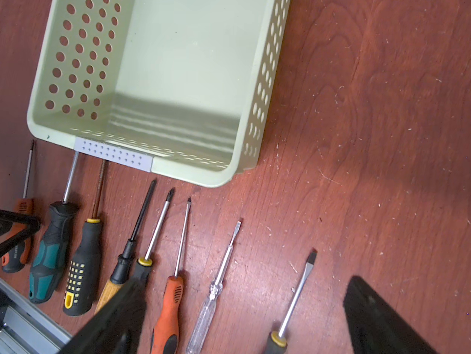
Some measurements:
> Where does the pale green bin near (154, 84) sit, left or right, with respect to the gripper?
Should be left.
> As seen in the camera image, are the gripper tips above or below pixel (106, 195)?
The gripper tips appear below pixel (106, 195) in the camera image.
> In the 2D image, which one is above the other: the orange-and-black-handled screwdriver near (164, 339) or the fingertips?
In the 2D image, the fingertips are above the orange-and-black-handled screwdriver near (164, 339).
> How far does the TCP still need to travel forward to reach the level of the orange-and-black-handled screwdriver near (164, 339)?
Roughly 7.7 cm.
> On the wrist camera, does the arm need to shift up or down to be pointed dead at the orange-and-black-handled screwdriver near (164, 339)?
Should be down.
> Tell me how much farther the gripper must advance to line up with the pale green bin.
About 22.5 cm, forward only.
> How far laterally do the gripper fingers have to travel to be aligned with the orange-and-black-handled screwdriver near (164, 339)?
8.2 cm to the left or so.
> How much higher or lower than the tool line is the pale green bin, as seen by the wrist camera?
Offset is 2.2 cm up.
